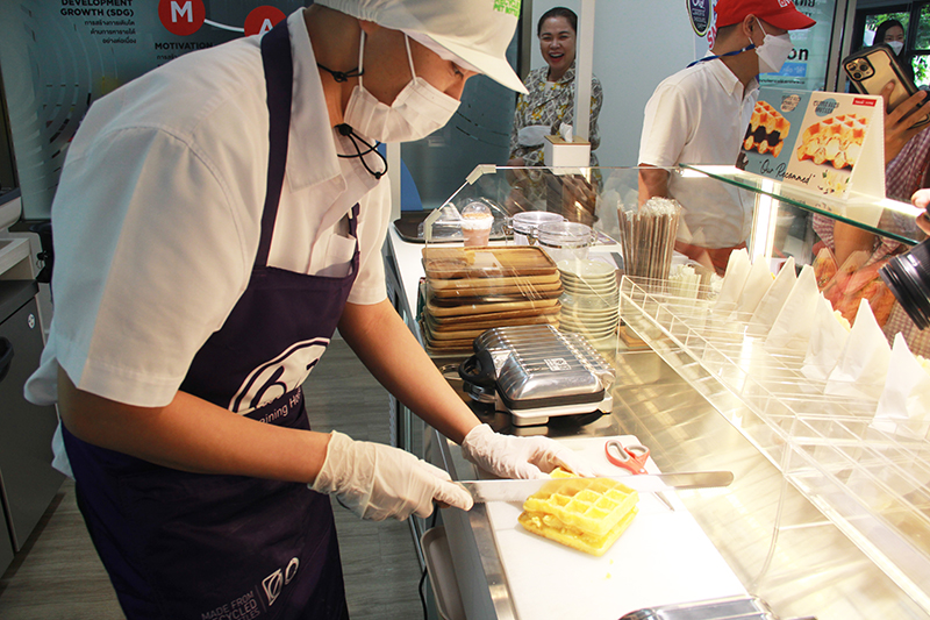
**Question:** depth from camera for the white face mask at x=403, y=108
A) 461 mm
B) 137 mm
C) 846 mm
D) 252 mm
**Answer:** C

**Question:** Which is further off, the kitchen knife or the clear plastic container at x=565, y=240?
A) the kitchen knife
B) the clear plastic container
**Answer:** B

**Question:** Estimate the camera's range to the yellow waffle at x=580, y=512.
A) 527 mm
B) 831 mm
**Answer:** B

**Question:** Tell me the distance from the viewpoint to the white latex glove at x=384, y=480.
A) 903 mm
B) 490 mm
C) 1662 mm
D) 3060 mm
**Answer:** A

